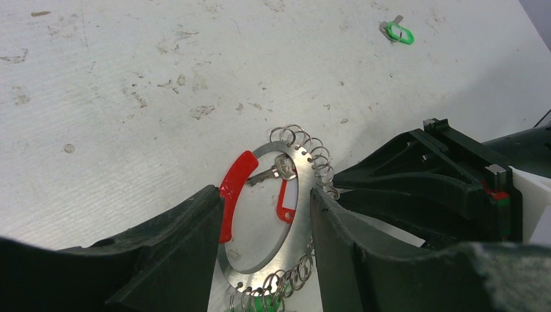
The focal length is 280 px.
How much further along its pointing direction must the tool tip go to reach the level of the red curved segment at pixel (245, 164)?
69 millimeters.
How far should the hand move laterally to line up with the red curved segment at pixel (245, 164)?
20 millimeters to the left.
